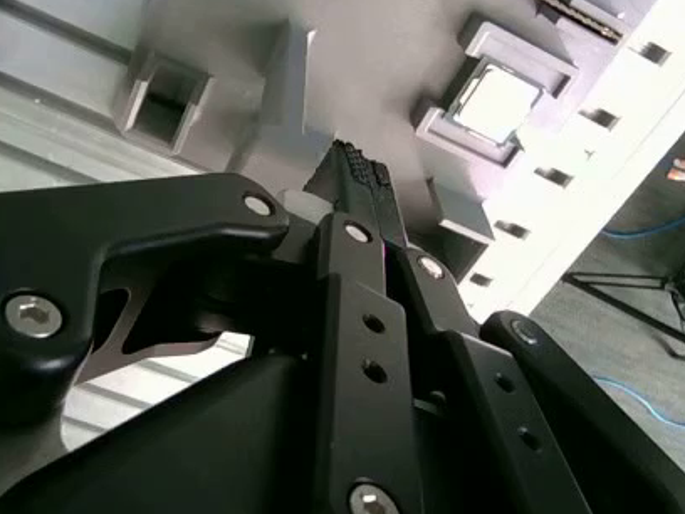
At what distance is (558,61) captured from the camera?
323 millimetres

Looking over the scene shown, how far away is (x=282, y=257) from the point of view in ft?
0.366

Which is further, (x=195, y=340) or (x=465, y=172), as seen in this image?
(x=465, y=172)

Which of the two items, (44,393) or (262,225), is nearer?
(44,393)

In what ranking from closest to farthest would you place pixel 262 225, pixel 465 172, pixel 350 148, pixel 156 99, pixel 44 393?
pixel 44 393 → pixel 262 225 → pixel 350 148 → pixel 156 99 → pixel 465 172

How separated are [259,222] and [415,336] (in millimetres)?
32

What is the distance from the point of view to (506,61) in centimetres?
32.4

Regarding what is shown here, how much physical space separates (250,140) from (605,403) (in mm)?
132

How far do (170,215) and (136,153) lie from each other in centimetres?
28.1

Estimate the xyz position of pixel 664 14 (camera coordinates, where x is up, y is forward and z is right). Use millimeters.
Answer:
(120, 331, 158)

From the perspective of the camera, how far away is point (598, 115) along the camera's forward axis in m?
0.363

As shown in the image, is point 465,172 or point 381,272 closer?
point 381,272

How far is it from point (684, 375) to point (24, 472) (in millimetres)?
1892

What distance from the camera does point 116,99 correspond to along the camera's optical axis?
0.340 m

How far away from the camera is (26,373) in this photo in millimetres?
66

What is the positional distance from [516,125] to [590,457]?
0.861 feet

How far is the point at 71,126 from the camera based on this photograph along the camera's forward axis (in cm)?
34.9

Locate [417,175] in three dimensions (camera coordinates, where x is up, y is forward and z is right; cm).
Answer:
(4.5, 36.9, 4.1)

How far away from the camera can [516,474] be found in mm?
79

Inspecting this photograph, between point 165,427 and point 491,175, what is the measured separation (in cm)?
32.2

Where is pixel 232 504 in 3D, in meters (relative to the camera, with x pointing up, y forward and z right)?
(-0.025, 0.067, -0.011)

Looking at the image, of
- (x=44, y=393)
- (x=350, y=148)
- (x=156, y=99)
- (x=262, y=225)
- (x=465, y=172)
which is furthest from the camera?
(x=465, y=172)

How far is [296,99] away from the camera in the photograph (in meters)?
0.243
